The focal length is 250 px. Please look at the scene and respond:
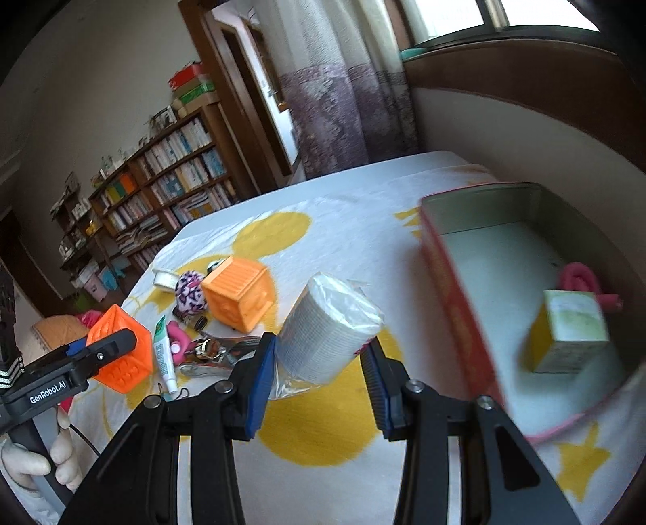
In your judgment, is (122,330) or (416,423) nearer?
(416,423)

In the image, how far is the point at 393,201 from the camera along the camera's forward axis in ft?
1.23

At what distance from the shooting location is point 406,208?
0.34 m

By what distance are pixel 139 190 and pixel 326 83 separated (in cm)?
180.4

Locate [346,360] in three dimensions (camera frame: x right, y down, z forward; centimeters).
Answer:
(1.3, 3.8, 10.4)

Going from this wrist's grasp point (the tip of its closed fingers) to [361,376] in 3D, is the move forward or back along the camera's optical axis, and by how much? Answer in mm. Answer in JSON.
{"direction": "forward", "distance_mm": 52}

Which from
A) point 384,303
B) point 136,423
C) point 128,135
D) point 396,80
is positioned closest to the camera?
point 136,423

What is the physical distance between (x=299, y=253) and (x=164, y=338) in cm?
21.0

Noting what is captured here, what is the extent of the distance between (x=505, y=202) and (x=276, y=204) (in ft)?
1.46

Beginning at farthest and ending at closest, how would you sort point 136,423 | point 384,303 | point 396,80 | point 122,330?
point 396,80 > point 384,303 > point 122,330 > point 136,423

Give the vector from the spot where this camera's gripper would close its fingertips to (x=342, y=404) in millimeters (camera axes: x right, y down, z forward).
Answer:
(18, 60, 39)

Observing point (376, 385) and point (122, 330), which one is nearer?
point (376, 385)

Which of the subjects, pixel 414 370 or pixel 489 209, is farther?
pixel 489 209

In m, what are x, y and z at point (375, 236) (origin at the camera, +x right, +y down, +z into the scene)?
(0.076, -0.050, 0.317)

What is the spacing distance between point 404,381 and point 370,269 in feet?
0.65

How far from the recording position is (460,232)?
0.26m

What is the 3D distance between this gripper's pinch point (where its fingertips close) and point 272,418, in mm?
97

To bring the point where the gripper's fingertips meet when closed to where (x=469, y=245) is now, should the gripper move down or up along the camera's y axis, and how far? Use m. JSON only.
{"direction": "up", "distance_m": 0.070}

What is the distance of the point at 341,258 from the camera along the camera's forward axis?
0.998ft

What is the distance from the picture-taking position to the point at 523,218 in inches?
9.22

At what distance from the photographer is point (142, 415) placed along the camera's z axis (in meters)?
0.06

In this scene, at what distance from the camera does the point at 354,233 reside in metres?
0.34

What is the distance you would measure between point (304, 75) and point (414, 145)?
0.48 metres

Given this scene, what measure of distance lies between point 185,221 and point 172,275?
5.693 ft

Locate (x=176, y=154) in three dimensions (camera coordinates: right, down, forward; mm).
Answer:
(-1008, -865, 1427)

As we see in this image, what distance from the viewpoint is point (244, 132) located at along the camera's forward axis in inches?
58.26

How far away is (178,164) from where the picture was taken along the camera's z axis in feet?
4.78
